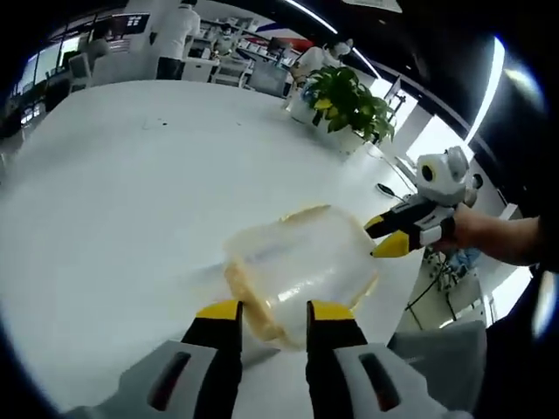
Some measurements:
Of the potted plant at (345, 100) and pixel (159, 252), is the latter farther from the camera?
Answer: Nope
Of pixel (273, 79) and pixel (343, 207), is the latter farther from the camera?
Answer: Nope
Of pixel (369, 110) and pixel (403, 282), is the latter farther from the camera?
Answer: Nope
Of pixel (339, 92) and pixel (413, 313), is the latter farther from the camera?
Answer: Yep
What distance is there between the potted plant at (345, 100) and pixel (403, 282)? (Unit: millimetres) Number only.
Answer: 591
